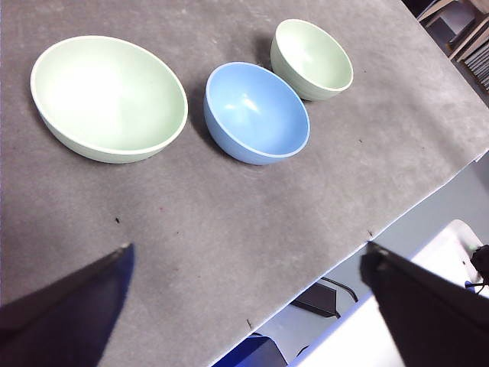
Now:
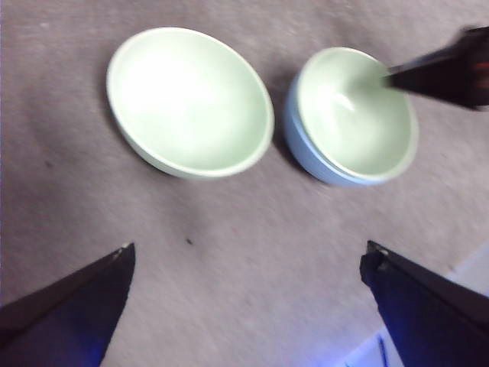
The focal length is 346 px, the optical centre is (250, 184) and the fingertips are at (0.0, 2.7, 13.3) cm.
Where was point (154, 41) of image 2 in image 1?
[75, 47]
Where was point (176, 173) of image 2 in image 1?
[103, 159]
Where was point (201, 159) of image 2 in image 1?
[127, 143]
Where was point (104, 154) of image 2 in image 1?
[32, 148]
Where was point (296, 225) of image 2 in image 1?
[222, 202]
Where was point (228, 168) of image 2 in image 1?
[154, 146]
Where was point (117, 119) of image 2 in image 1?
[42, 116]
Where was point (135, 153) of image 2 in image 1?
[62, 145]
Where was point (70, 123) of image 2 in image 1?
[2, 124]
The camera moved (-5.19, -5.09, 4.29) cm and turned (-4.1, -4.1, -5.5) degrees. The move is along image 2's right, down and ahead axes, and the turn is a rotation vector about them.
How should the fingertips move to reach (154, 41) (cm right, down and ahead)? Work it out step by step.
Same point in image 1: (75, 47)
Lens distortion: small
With the camera's turn undone = (75, 47) rotated by (4.1, 4.1, 5.5) degrees = (115, 7)
Parallax in x = 115 - 154 = -39 px
Pixels from centre = 115 - 250 = -135 px
Depth = (focal length * move right - pixels from centre * move ahead) / parallax = (346 * (-5.19) - (-135) * 4.29) / (-39) = (-1795.74 - (-579.15)) / (-39) = -1216.59 / (-39) = 31.2 cm
Right of the camera: about -8.6 cm
Down from the camera: about -12.8 cm
From the fingertips = (right, down, depth) - fingertips = (-8.6, -12.8, 31.2) - (0.0, 2.7, 13.3) = (-8.6, -15.5, 17.9) cm
Between the fingers? no
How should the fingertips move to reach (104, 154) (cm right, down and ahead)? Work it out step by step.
Same point in image 1: (32, 148)
Lens distortion: small
With the camera's turn undone = (32, 148) rotated by (4.1, 4.1, 5.5) degrees = (68, 106)
Parallax in y = 106 - 154 = -48 px
Pixels from centre = 106 - 184 = -78 px
Depth = (focal length * move down - pixels from centre * move ahead) / parallax = (346 * (-5.09) - (-78) * 4.29) / (-48) = (-1761.14 - (-334.62)) / (-48) = -1426.52 / (-48) = 29.7 cm
Right of the camera = (x - centre x) * depth / focal length = (104 - 250) * 29.7 / 346 = -12.5 cm
Down from the camera = (y - centre y) * depth / focal length = (154 - 184) * 29.7 / 346 = -2.6 cm
From the fingertips = (right, down, depth) - fingertips = (-12.5, -2.6, 29.7) - (0.0, 2.7, 13.3) = (-12.5, -5.3, 16.4) cm
Between the fingers? no
